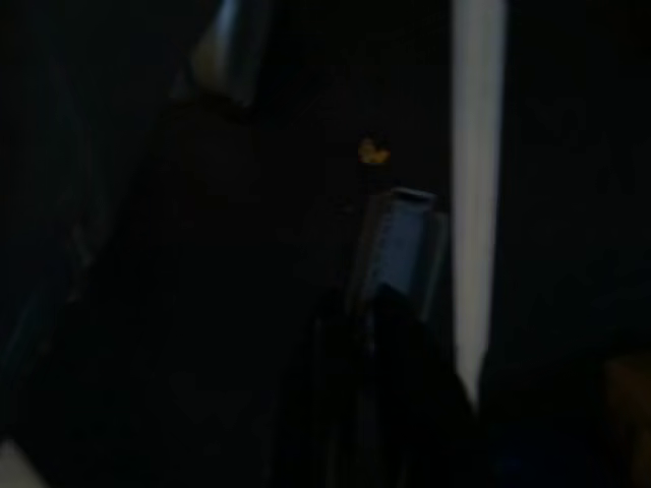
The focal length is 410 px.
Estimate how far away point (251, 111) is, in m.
0.532
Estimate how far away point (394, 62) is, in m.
0.526
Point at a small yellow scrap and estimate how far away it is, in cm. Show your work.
Position in the image: (373, 157)
Edge pixels: (359, 146), (383, 163)
Span in pixels = sqrt((383 - 359)^2 + (163 - 146)^2) = 29 px
Real span ≈ 4.3 cm
Depth = focal length * real span / span in pixels = 410 * 4.3 / 29 = 60.8 cm
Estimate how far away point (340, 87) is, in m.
0.532
